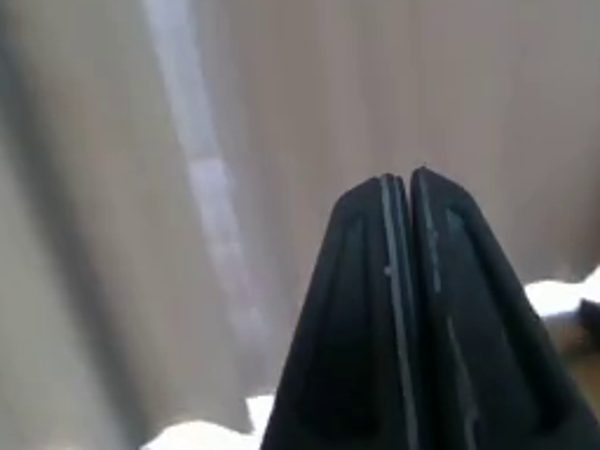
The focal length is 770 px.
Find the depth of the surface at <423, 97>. 103.4 cm
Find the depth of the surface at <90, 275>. 103.0 cm
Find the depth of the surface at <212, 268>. 104.9 cm
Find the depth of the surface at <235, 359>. 113.7 cm
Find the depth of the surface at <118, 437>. 115.6 cm
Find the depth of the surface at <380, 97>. 99.8 cm
